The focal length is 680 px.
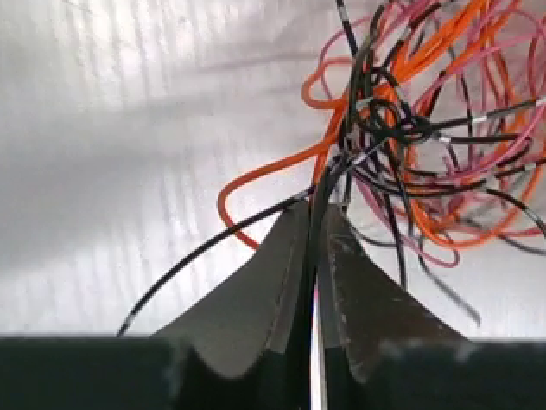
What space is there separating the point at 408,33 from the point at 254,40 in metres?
0.04

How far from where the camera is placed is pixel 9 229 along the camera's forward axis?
0.568 feet

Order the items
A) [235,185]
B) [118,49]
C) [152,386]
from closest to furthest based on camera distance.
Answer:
[152,386]
[118,49]
[235,185]

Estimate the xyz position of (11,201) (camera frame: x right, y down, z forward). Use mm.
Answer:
(-64, -1, 171)

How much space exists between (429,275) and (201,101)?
3.90 inches

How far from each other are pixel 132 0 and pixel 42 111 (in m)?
0.04

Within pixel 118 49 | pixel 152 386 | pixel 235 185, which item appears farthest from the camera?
pixel 235 185

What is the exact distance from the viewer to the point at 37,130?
0.17m

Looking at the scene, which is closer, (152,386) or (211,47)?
(152,386)

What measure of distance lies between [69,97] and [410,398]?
151 mm

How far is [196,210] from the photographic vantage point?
0.627 feet

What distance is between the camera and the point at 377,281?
100 millimetres

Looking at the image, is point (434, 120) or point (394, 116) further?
point (434, 120)

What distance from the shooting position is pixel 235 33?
7.16 inches

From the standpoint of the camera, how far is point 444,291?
23.4 cm

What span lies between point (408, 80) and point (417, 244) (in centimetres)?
5.5

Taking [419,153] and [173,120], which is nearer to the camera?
[173,120]

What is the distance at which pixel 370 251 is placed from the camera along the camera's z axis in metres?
0.21

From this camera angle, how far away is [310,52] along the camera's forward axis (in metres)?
0.19

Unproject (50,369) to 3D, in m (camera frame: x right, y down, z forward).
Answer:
(-0.011, 0.008, 0.035)

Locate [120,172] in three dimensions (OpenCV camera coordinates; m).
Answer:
(-0.040, -0.009, 0.180)

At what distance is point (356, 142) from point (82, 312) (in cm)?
8.5

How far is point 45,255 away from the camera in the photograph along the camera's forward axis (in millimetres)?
178
